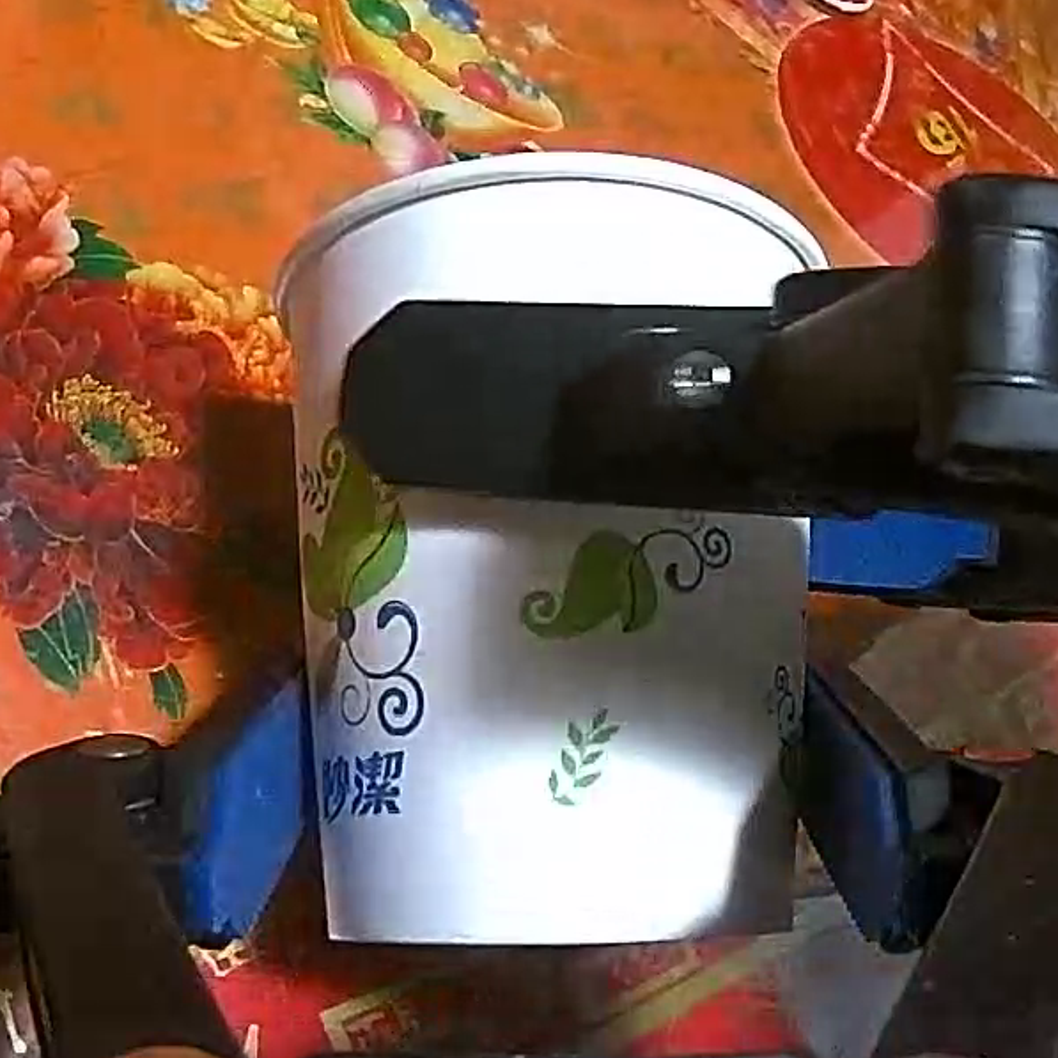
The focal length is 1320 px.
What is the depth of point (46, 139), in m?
0.190
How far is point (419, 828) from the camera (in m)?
0.122
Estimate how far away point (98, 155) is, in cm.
19.4
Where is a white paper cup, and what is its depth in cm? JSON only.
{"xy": [555, 702], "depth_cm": 12.4}
